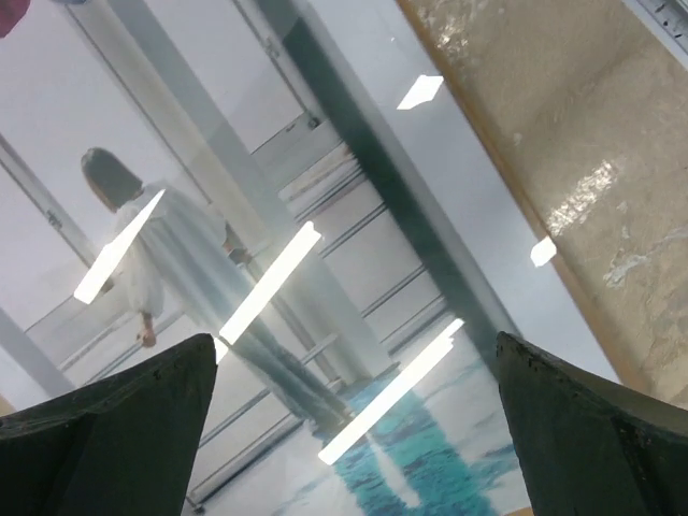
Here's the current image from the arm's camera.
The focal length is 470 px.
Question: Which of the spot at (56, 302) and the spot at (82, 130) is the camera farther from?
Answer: The spot at (56, 302)

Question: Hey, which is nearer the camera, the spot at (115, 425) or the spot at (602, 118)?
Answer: The spot at (115, 425)

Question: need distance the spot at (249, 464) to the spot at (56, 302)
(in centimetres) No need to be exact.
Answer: 14cm

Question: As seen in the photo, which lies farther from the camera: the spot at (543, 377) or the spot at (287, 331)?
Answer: The spot at (287, 331)

